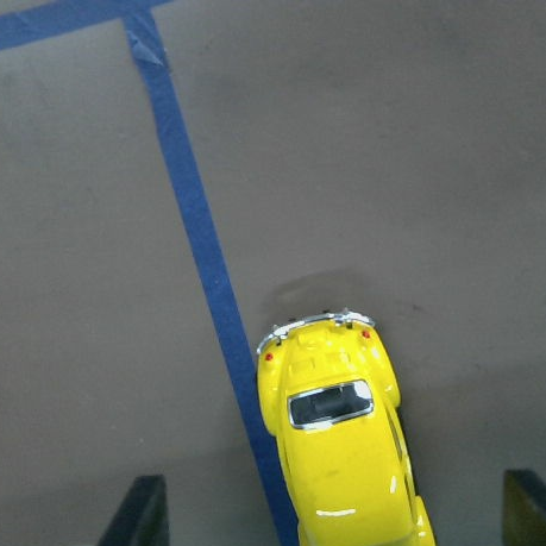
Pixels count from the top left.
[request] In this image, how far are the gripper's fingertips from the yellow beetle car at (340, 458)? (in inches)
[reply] 0.3 inches
